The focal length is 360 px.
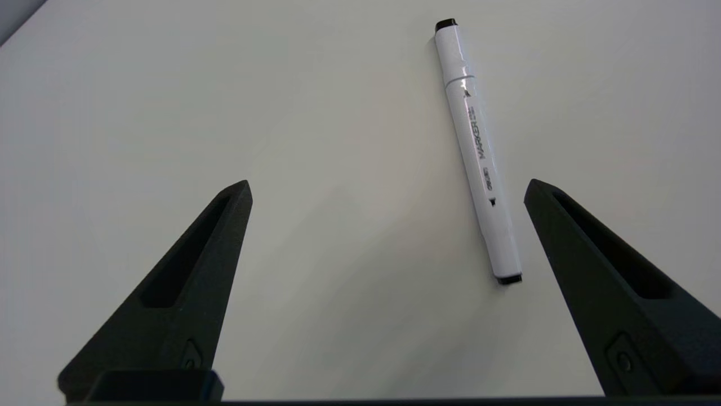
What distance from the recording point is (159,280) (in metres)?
0.079

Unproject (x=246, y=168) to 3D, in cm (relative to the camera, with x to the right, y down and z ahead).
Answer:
(-7.2, -2.3, 21.7)

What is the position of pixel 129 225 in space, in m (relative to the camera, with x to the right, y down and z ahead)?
(-0.143, 0.011, 0.218)

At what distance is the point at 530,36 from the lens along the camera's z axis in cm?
21.3

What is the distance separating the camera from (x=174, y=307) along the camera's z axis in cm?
7.1

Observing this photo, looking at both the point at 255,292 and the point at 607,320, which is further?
the point at 255,292

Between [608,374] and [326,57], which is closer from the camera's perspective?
[608,374]

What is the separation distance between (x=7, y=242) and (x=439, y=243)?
0.860 ft

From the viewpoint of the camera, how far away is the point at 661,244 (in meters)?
0.198

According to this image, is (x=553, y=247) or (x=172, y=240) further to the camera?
(x=172, y=240)

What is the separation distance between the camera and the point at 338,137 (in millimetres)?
216

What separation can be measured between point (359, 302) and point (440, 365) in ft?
0.186

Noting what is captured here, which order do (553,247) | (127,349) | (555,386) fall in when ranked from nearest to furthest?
(127,349), (553,247), (555,386)

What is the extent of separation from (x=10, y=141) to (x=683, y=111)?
40.4cm

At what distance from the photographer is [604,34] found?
21.0 centimetres

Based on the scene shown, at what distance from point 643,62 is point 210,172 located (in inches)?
10.28

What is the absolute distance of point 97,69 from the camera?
0.229 m

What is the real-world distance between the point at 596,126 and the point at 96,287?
12.14 inches

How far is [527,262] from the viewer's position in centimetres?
20.2

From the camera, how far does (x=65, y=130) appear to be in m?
0.226

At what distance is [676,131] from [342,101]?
191mm

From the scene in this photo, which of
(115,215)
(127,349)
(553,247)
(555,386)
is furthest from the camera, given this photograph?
(115,215)

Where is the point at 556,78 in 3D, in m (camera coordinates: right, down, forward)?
(0.111, -0.075, 0.209)
